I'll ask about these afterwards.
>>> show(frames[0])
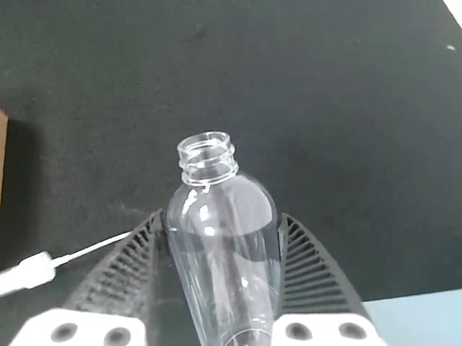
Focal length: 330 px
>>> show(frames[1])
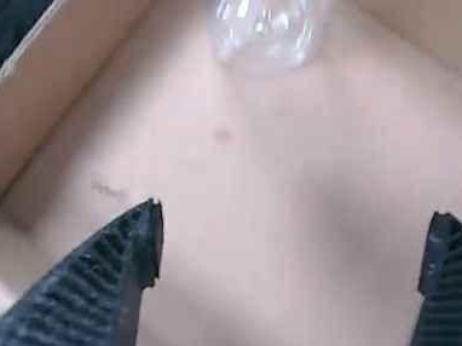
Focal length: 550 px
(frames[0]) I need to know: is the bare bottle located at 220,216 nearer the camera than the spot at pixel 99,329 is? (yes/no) No.
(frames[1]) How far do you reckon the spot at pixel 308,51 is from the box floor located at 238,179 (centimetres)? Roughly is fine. 5
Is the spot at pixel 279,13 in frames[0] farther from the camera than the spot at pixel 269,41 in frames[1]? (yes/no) Yes.
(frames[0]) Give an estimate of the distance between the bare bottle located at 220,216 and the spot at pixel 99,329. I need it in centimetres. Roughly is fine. 5
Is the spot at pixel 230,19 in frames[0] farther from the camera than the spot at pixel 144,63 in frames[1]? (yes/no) Yes.
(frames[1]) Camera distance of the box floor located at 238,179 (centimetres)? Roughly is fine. 20
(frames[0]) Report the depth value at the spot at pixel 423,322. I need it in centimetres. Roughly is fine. 27
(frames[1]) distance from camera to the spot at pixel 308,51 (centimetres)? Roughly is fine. 20
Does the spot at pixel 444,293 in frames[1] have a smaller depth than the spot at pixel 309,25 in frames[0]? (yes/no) Yes.
